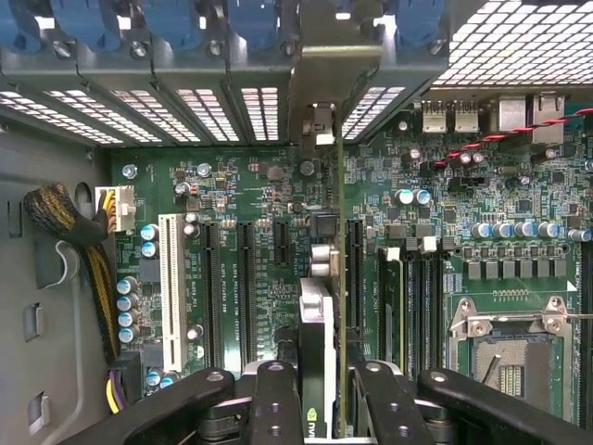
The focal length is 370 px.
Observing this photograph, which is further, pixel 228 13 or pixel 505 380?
pixel 505 380

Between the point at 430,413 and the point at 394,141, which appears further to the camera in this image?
the point at 394,141

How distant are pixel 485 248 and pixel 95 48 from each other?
212 millimetres

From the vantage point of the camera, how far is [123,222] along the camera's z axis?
0.622 feet

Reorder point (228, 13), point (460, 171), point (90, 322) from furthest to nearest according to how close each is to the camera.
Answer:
point (460, 171) > point (90, 322) > point (228, 13)

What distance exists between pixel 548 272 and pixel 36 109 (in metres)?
0.264

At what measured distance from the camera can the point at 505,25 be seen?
119 millimetres

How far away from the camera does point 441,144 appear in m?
0.211

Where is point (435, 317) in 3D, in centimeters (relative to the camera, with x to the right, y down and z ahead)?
(8.2, 5.3, 21.3)

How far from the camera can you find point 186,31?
0.291ft

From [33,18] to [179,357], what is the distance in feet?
0.535

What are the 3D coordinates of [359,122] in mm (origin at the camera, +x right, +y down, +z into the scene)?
(29, -46, 162)

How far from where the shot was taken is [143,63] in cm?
9.8

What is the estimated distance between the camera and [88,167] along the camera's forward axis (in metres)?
0.193

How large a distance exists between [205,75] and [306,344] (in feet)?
0.293

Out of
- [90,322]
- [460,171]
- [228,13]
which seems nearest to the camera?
[228,13]

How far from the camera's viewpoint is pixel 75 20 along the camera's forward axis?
0.085 m

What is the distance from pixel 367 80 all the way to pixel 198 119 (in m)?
0.074

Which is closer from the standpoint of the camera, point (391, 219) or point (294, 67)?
point (294, 67)

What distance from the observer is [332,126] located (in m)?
0.126

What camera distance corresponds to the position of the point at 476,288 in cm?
21.6

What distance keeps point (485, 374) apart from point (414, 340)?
4.6cm

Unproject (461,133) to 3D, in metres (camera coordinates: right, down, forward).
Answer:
(0.096, -0.054, 0.209)
